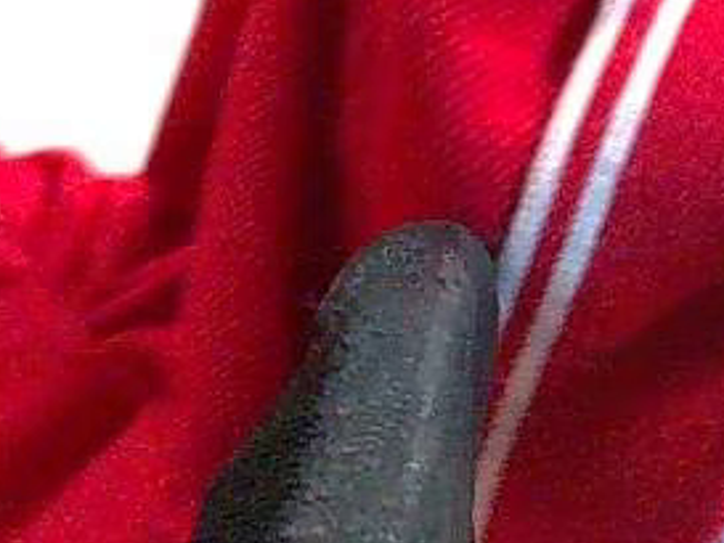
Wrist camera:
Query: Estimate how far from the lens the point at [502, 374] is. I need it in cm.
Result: 10.5
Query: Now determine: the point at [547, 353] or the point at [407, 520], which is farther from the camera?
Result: point at [547, 353]
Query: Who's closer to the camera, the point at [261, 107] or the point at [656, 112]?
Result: point at [656, 112]
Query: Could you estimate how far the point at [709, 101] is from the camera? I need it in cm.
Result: 9.4
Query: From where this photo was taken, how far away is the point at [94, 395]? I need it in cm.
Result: 22.1
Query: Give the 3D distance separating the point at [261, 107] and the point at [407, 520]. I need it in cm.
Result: 7.2
